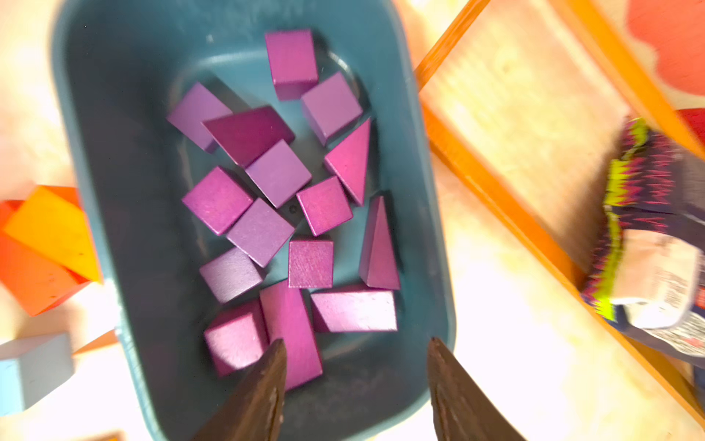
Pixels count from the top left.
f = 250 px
Between the bin near (114, 190) and the brick near (263, 229), the greater distance from the camera belongs to the brick.
The brick near (263, 229) has a width of 3 cm.
